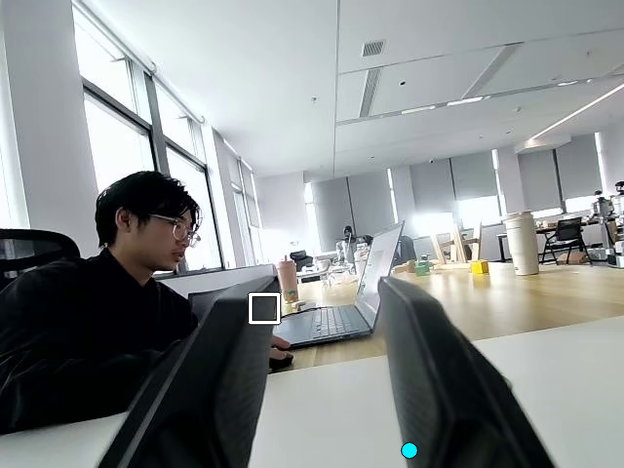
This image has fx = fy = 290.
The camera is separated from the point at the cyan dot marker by 2.7 inches.
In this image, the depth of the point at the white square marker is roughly 3.2 inches.
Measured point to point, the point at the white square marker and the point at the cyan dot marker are 1.9 inches apart.
